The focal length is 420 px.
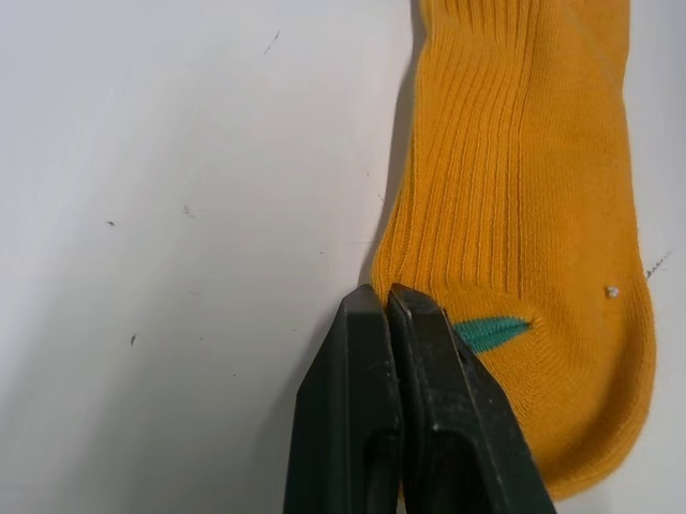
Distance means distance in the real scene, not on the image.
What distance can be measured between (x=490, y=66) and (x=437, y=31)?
0.019m

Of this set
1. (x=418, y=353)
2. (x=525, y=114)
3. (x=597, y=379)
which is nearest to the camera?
(x=418, y=353)

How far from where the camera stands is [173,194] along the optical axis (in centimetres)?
10.1

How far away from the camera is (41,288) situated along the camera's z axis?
0.289 ft

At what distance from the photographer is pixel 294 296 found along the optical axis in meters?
0.095

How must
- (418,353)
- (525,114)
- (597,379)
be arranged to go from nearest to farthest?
1. (418,353)
2. (597,379)
3. (525,114)

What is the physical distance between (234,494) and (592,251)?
101mm

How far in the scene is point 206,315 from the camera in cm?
9.1

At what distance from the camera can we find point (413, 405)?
6.3cm

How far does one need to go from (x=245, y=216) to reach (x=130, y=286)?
0.030m

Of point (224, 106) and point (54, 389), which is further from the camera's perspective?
point (224, 106)

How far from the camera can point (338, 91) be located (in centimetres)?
12.1

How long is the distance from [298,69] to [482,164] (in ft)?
0.194

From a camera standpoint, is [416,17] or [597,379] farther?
[416,17]

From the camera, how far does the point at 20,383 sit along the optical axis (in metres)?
0.081

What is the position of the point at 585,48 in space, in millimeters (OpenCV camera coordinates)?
(75, -64, 129)

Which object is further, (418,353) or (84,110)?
(84,110)

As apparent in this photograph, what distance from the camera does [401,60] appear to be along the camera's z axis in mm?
130

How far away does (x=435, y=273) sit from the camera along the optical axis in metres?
0.101

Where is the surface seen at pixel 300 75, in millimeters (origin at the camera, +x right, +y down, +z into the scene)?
(-12, -52, 122)

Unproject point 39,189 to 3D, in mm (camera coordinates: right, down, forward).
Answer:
(-70, -15, 97)

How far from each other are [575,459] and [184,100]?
12.7 centimetres

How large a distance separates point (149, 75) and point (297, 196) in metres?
0.054
